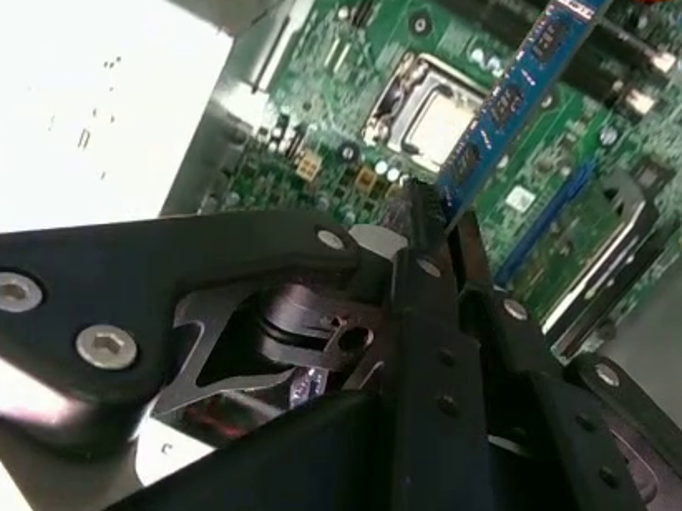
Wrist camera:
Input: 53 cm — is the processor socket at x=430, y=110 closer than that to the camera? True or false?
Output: true
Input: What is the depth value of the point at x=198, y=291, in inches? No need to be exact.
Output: 4 in
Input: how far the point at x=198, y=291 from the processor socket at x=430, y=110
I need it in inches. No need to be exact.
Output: 10 in
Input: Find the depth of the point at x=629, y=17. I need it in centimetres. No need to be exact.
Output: 30 cm
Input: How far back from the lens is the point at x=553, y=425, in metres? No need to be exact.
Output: 0.09 m
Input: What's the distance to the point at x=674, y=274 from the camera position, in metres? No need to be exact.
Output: 0.36 m
